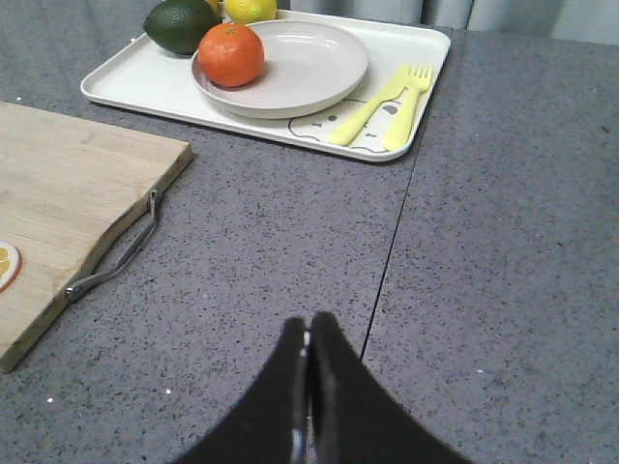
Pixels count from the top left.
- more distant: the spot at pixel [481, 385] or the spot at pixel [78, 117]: spot at pixel [78, 117]
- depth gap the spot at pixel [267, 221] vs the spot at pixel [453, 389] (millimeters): 103
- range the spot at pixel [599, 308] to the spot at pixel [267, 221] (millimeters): 250
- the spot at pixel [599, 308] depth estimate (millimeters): 330
